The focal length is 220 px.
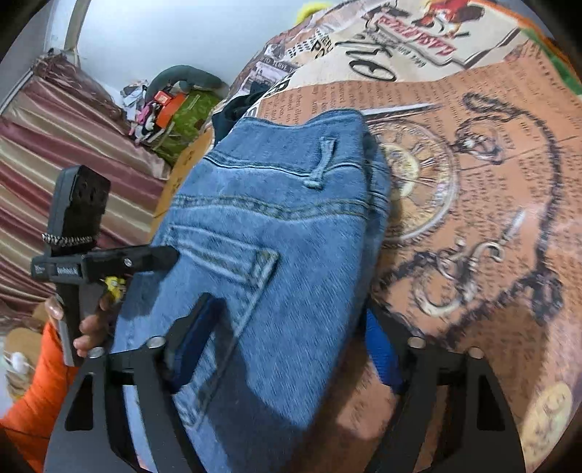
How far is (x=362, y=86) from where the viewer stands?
0.670ft

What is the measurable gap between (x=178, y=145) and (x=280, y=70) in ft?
4.343

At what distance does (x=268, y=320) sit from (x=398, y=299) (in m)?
0.071

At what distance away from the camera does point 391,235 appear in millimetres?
137

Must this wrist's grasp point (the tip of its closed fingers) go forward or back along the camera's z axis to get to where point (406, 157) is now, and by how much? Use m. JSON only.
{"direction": "forward", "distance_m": 0.028}

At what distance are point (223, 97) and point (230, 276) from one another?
1.873 m

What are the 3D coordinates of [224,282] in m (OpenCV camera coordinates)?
(-0.032, 0.022, 0.119)

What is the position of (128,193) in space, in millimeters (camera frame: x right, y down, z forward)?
(-1199, -363, 1401)

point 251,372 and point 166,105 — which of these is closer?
point 251,372

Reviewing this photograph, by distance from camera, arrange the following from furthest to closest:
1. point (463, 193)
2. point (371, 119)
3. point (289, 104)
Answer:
1. point (289, 104)
2. point (371, 119)
3. point (463, 193)

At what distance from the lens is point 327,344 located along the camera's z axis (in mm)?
86

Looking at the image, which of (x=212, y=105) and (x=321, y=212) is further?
(x=212, y=105)

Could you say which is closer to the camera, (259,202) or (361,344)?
(361,344)

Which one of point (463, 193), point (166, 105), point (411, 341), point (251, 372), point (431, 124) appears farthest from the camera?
point (166, 105)

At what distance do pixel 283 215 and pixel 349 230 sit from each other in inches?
1.55

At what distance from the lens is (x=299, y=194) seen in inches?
5.12

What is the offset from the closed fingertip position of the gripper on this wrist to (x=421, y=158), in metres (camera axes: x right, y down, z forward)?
(0.111, -0.104, 0.021)

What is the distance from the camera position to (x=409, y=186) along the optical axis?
0.486ft

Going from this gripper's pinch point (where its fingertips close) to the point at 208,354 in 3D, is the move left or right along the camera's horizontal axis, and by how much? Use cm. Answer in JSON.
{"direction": "left", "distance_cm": 4.1}

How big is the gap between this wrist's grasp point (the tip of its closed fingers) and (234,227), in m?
0.055

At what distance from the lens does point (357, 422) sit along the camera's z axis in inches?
3.14

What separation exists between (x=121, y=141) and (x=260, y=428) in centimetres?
212.7

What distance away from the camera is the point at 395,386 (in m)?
0.060

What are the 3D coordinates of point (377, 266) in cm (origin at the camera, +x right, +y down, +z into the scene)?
(5.7, 1.6, 13.0)

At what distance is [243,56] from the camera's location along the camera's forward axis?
113.5 cm

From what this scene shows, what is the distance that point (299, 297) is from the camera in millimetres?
100

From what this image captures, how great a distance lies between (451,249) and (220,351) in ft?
0.465
